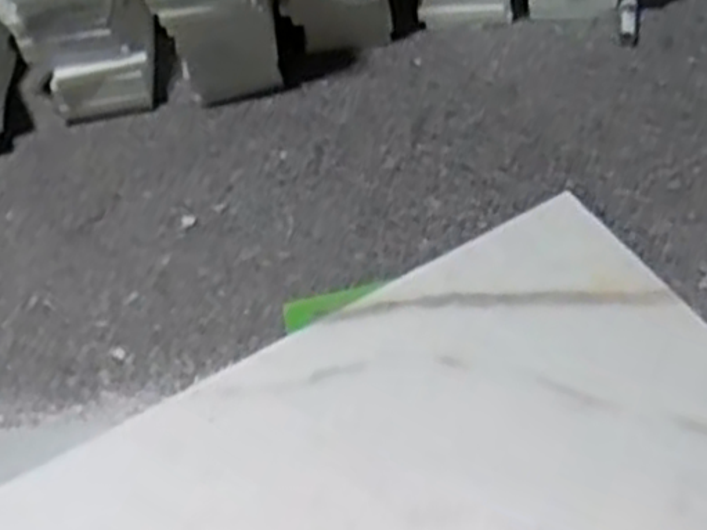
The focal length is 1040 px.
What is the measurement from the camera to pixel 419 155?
790 mm

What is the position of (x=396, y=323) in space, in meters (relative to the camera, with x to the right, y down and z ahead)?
(0.025, 0.033, 0.610)

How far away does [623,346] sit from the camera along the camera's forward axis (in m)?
0.59

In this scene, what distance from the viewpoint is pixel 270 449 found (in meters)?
0.56

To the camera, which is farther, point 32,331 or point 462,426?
point 32,331

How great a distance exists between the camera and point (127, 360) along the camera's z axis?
2.236ft

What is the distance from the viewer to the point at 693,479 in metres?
0.53

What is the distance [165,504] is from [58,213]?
1.043 feet

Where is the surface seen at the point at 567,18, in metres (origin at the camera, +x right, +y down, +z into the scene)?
(0.190, -0.219, 0.904)

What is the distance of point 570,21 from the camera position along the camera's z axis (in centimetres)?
90.3

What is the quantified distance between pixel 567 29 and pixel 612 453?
0.47 m

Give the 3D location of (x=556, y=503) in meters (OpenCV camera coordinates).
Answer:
(0.103, 0.120, 0.532)

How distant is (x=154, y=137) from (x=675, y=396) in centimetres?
47.9

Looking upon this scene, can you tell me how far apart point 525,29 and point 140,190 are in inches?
14.44

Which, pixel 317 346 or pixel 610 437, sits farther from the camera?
pixel 317 346

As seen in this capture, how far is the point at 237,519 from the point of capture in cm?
53.9

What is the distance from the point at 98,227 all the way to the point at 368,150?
21.3 centimetres

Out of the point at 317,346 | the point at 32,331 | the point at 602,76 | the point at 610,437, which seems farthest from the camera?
the point at 602,76

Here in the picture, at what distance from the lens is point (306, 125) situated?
0.84 metres

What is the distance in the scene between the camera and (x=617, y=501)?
20.87 inches

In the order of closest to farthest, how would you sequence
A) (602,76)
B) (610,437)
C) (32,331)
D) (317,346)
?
(610,437), (317,346), (32,331), (602,76)

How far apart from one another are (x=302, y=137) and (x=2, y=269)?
0.25m

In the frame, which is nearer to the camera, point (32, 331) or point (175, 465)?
point (175, 465)
